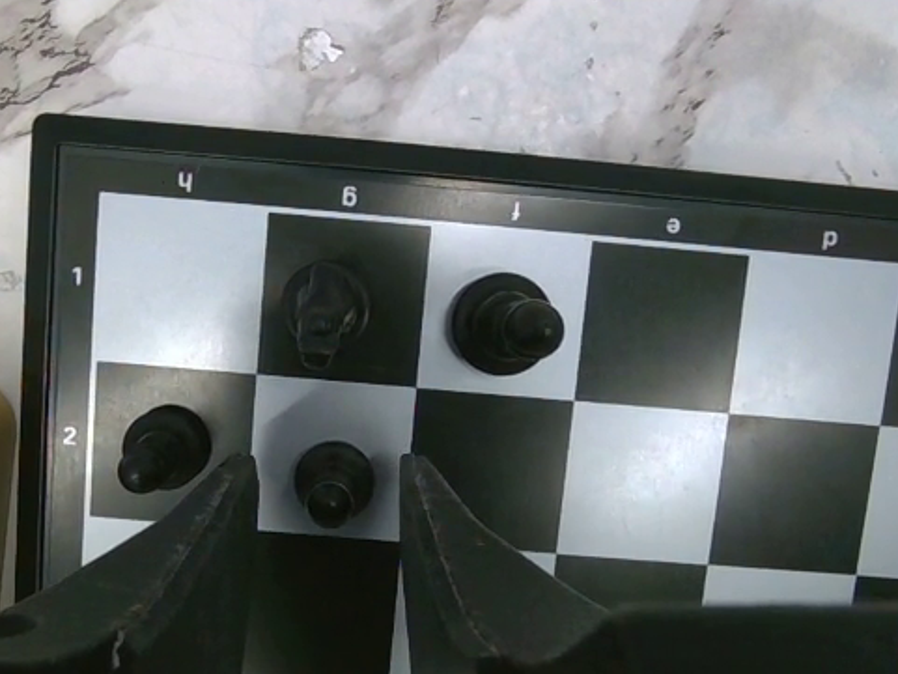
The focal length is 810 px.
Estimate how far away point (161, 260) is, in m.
0.157
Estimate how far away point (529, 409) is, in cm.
16.1
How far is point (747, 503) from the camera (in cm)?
16.4
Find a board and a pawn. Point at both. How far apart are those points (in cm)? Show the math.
Board: pixel (827, 421), depth ≈ 16.2 cm
Pawn: pixel (168, 435), depth ≈ 15.5 cm
Difference in the image plane ≈ 13.1 cm
Depth difference = 16.2 − 15.5 = 0.7 cm
Straight-line distance = √(difference in the image plane² + depth difference²) = √(13.1² + 0.7²) = 13.1 cm
